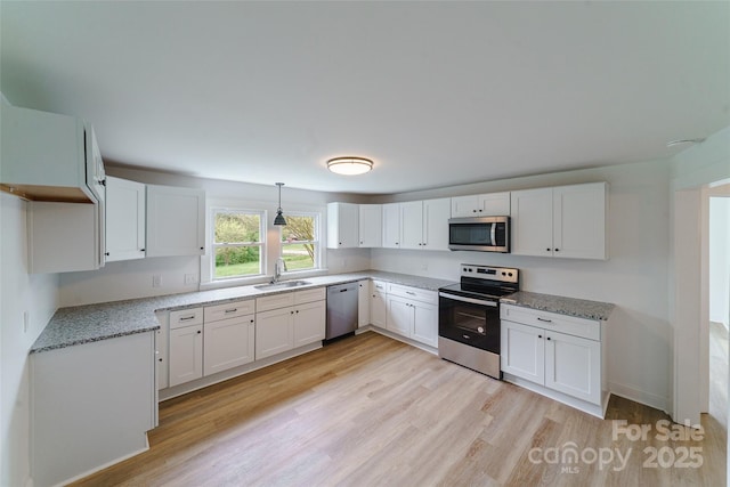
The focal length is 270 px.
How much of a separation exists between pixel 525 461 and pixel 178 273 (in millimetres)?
3787

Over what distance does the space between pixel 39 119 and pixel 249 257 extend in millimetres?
2705

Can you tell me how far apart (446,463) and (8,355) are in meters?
2.62

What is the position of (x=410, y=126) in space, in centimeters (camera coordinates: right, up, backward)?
(29, 76, -176)

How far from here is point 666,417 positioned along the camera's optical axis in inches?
94.7

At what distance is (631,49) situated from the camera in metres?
1.01

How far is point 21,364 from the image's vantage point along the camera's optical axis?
1.52 metres

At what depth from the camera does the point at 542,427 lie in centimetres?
229

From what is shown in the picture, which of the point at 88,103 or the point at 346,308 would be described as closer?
the point at 88,103

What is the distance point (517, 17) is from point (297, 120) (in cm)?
121

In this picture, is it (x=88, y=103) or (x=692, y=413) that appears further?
(x=692, y=413)

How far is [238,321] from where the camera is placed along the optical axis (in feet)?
10.0

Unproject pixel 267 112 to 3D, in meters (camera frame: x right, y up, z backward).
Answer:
(-0.56, 0.76, -1.57)

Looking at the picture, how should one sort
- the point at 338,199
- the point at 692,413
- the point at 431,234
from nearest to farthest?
1. the point at 692,413
2. the point at 431,234
3. the point at 338,199

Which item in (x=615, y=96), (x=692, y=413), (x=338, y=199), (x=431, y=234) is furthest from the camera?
(x=338, y=199)

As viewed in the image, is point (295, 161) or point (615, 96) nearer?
point (615, 96)

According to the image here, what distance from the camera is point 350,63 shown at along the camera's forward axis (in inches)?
43.8

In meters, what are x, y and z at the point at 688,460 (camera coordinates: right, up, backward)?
(2.35, -1.57, -1.96)

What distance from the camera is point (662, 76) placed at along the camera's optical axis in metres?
1.20

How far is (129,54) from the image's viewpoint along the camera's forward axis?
106 centimetres

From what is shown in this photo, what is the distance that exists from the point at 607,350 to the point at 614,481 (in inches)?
54.1

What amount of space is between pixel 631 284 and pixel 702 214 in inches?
30.6

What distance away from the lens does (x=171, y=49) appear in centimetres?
103
